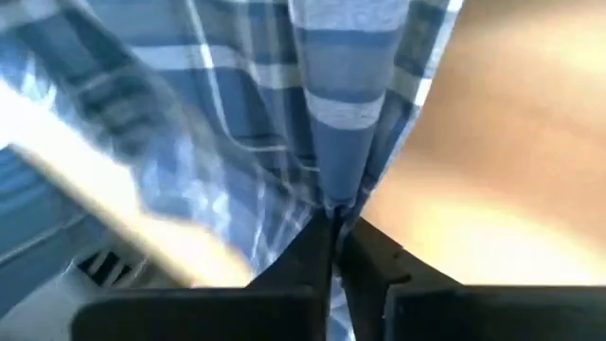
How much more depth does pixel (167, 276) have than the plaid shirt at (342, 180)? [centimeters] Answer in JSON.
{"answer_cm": 15.8}
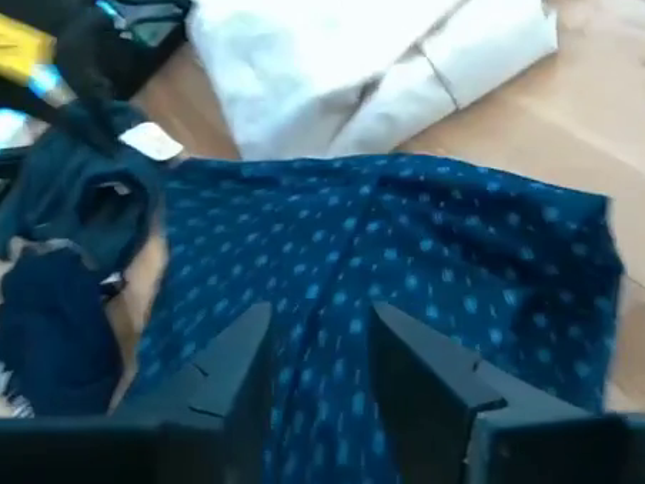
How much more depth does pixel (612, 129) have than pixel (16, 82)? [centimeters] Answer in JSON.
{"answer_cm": 6.9}
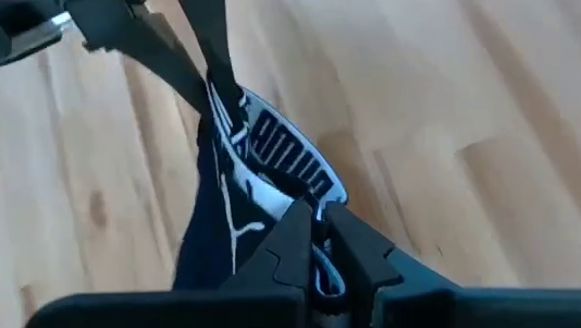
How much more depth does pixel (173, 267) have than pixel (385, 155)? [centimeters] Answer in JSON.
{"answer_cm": 4.7}
